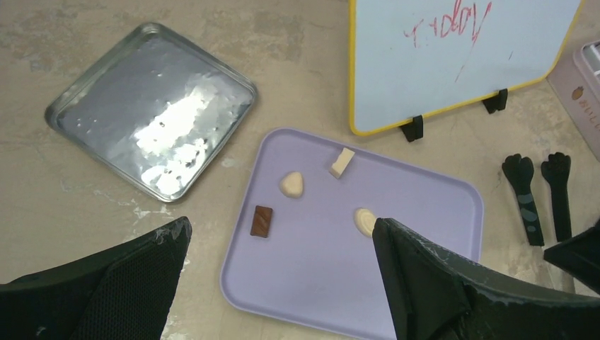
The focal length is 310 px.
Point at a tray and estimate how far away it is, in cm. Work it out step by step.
Position in the image: (153, 109)
Opposite edges: (94, 63), (217, 152)
Span in the image = sqrt((217 - 94)**2 + (152 - 63)**2) = 152 px
Real span ~ 19.0 cm
Depth = focal length * real span / span in the image = 310 * 19.0 / 152 = 38.8 cm
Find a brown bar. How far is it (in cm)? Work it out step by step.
Position in the image: (263, 212)
Opposite edges: (258, 236), (264, 206)
Span in the image = sqrt((264 - 258)**2 + (236 - 206)**2) = 31 px
Real span ~ 3.3 cm
Depth = focal length * real span / span in the image = 310 * 3.3 / 31 = 33.0 cm
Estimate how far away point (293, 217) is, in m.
0.368
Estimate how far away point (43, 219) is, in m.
0.327
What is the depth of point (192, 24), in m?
0.418
